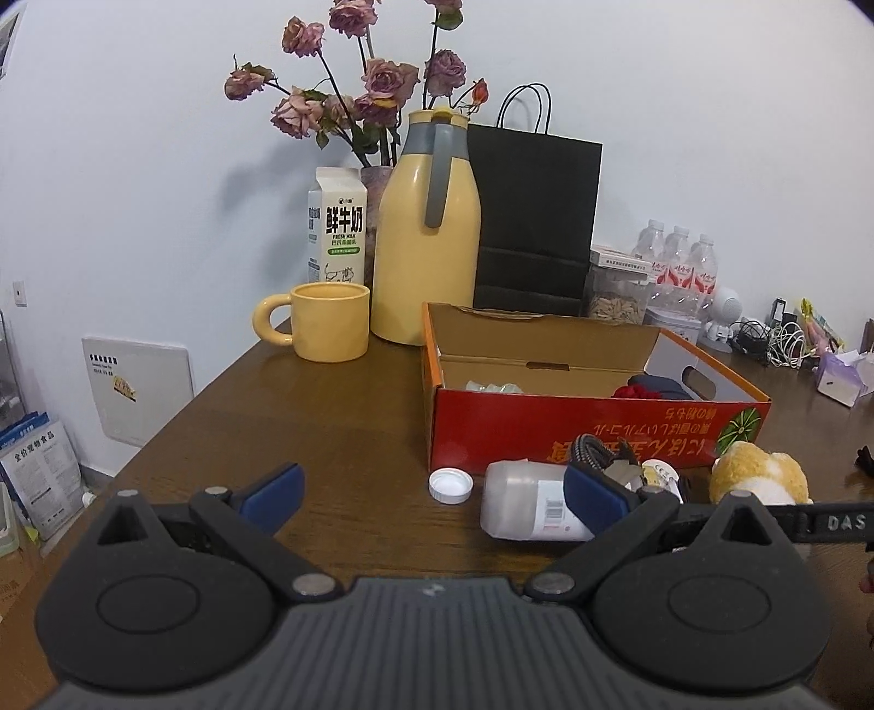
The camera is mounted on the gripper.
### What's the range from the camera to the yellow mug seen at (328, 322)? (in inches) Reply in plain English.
Relative to the camera, the yellow mug seen at (328, 322) sits at a depth of 17 in.

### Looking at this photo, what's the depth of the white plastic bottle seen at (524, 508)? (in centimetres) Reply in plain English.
The white plastic bottle seen at (524, 508) sits 19 cm from the camera.

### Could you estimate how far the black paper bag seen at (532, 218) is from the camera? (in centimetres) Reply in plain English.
Looking through the camera, the black paper bag seen at (532, 218) is about 60 cm away.

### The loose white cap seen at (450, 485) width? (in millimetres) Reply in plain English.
The physical width of the loose white cap seen at (450, 485) comes out to 30 mm.

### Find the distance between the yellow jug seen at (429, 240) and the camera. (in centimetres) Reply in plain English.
The depth of the yellow jug seen at (429, 240) is 48 cm.

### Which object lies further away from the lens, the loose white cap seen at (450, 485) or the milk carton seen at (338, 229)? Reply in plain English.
Ranking the loose white cap seen at (450, 485) and the milk carton seen at (338, 229) by depth, the farther comes out as the milk carton.

